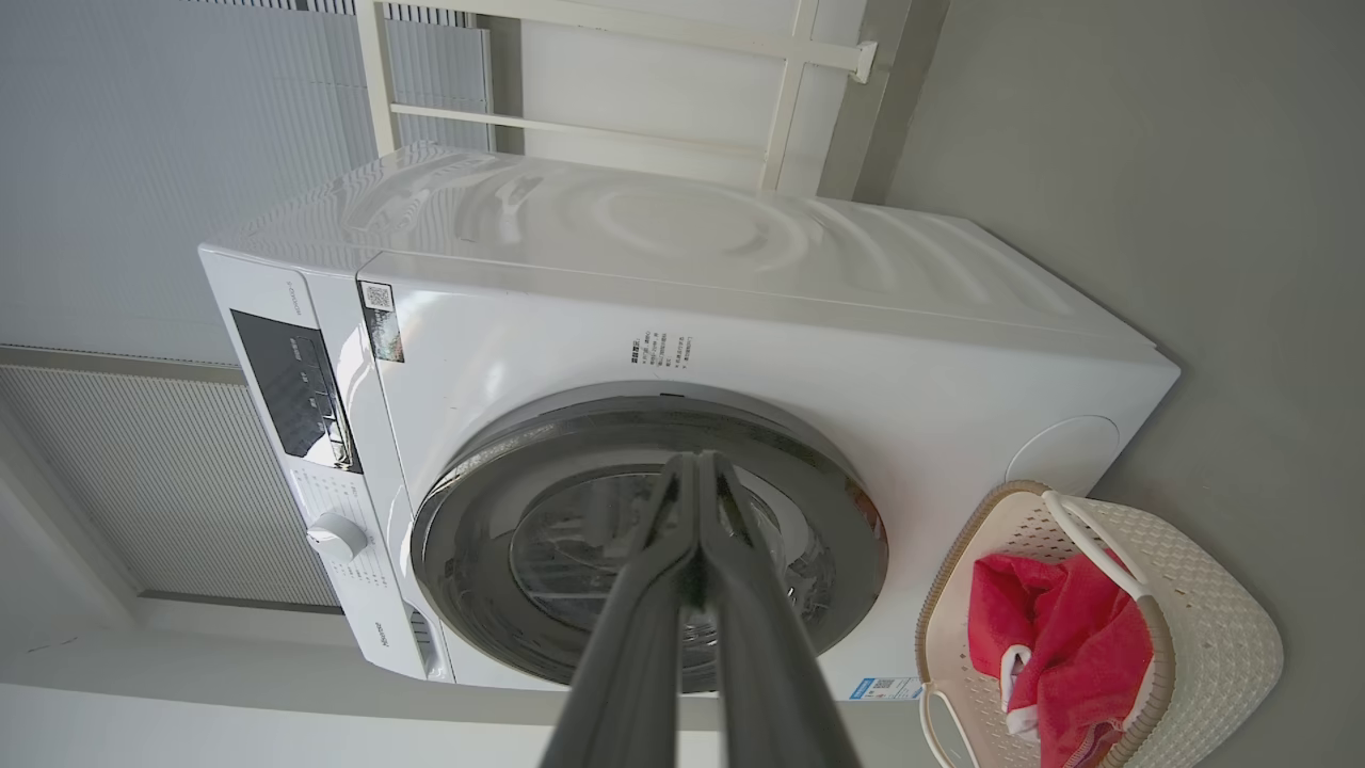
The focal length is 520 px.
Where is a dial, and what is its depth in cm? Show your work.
Location: (337, 537)
Edge pixels: (318, 518), (355, 555)
Apparent size = sqrt((355 - 318)^2 + (555 - 518)^2) = 52 px
Physical size: about 5.3 cm
Depth = focal length * physical size / apparent size = 520 * 5.3 / 52 = 53.0 cm
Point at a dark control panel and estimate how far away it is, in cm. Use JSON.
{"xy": [293, 388], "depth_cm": 44.8}
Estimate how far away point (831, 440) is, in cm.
45.9
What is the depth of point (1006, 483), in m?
0.49
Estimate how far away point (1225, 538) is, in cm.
42.0
